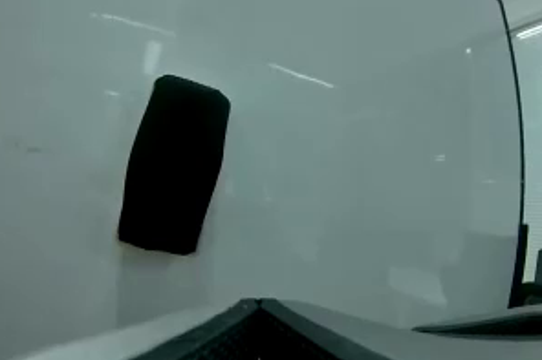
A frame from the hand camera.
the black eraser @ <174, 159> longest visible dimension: 11.5 cm
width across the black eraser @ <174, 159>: 5.8 cm
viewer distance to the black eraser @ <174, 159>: 17.5 cm
